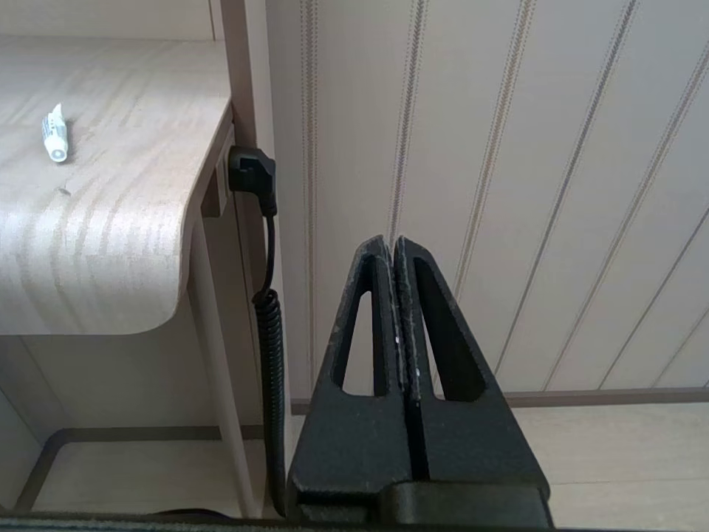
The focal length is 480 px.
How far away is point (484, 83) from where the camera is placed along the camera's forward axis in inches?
23.27

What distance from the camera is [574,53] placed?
57.3cm

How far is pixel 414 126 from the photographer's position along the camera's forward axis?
623 mm

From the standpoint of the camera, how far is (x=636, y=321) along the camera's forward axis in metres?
0.908

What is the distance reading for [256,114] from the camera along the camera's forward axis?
0.411 m

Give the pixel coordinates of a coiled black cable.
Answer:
(270, 355)

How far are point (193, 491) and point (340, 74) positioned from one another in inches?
31.79

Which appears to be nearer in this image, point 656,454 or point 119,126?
point 119,126

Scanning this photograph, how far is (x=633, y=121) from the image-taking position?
0.638m

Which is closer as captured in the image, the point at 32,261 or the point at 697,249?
the point at 32,261

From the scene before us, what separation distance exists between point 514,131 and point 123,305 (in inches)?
21.47

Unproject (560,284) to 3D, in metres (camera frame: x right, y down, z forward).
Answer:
(0.359, 0.031, 0.832)

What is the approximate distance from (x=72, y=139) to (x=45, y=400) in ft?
2.593

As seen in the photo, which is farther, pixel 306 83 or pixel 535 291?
pixel 535 291

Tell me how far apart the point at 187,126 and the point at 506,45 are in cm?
40.4

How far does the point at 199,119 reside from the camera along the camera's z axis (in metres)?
0.354

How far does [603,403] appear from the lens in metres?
1.069

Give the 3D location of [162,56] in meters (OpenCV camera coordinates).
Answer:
(-0.190, -0.207, 0.465)
